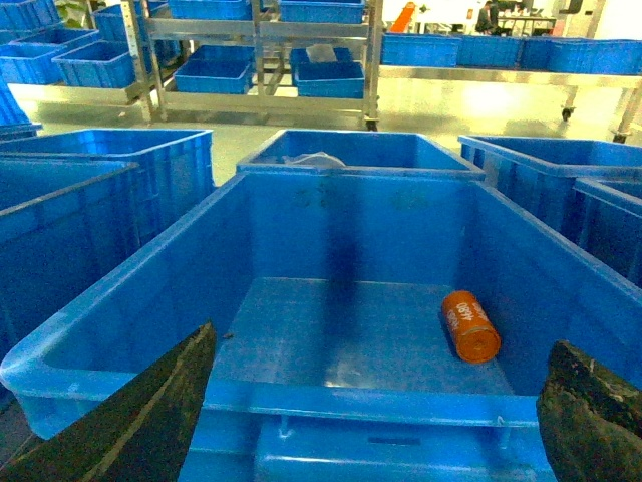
To fit around the orange cap @ <475, 338>, the fingers should spread 4.1 centimetres.
The image puts the large blue container @ <402, 417> at a depth of 14.9 centimetres.
Lengthwise, the orange cap @ <475, 338> comes in at around 8.5 centimetres.
The direct distance between the orange cap @ <475, 338> and the large blue container @ <402, 417> works out to 29.0 centimetres.
